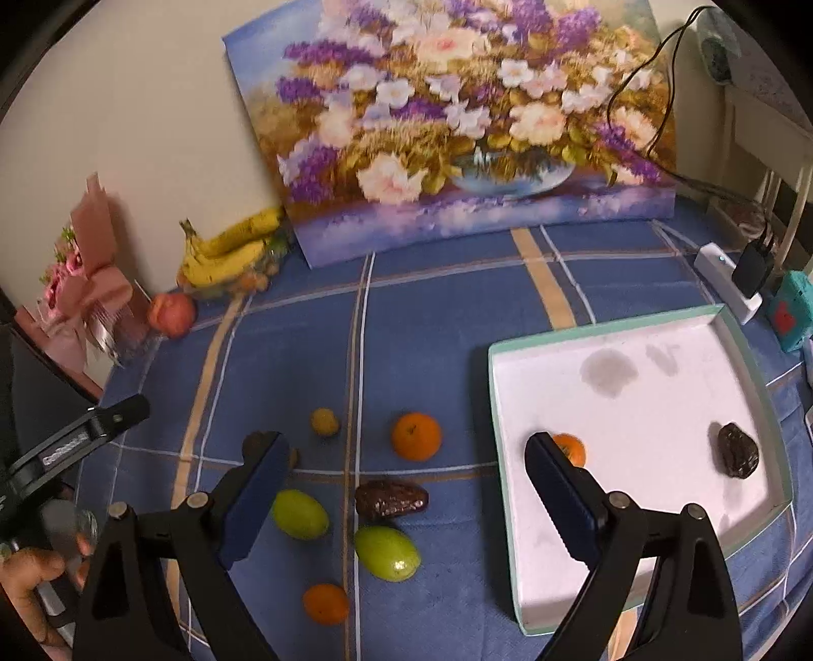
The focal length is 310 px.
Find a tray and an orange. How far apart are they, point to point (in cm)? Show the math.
Tray: pixel (648, 391), depth ≈ 21.6 cm
Orange: pixel (416, 432), depth ≈ 22.8 cm
Difference across the image ≈ 21.1 cm
Depth difference = 22.8 − 21.6 = 1.2 cm
Total distance = √(difference across the image² + depth difference²) = √(21.1² + 1.2²) = 21.1 cm
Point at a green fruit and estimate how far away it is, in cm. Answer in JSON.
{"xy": [387, 554], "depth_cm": 17.8}
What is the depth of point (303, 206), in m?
0.374
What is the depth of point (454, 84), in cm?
26.1
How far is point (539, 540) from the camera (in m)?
0.182
